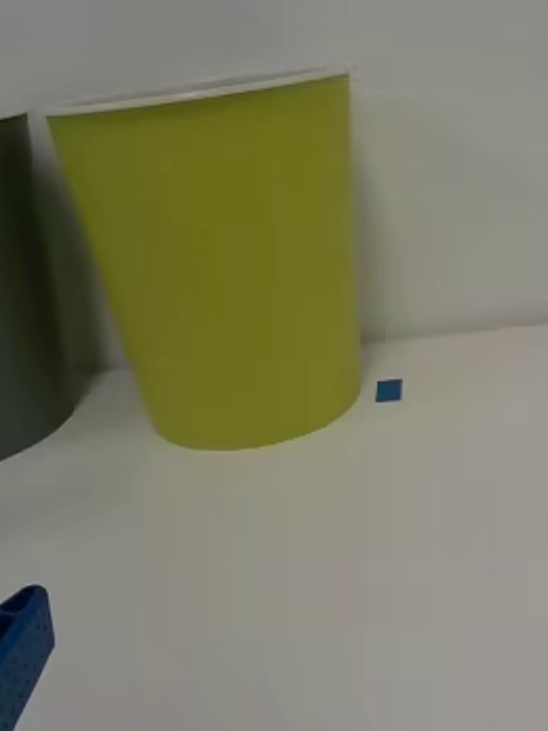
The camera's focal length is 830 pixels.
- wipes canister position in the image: Not in this picture.
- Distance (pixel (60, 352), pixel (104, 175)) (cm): 19.4
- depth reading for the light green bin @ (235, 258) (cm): 50.3
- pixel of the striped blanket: Not in frame.
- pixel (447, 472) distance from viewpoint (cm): 48.7
